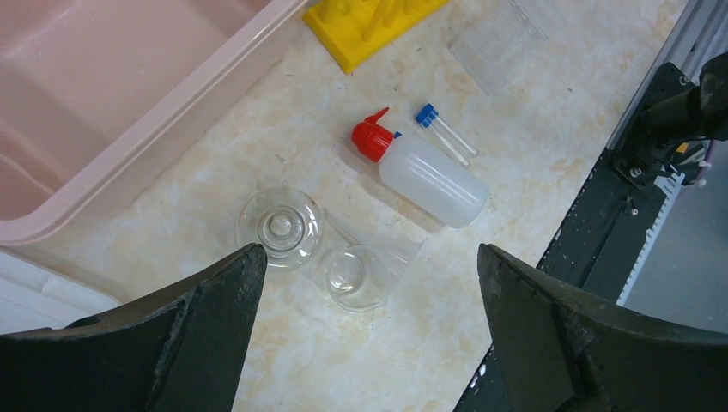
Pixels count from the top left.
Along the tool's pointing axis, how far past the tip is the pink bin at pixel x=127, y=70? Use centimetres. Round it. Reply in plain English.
It's 24 cm.
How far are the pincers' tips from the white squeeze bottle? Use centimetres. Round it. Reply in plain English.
Around 23 cm, I'd say.
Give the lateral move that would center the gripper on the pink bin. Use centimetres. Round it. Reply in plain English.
Estimate: 23 cm to the left.
